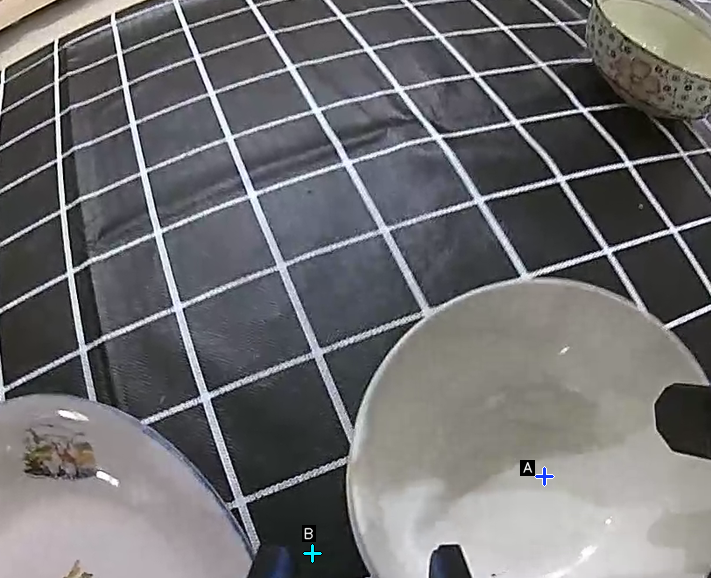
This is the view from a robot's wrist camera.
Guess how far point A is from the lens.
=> 179 millimetres
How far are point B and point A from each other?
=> 92 millimetres
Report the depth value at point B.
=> 181 millimetres
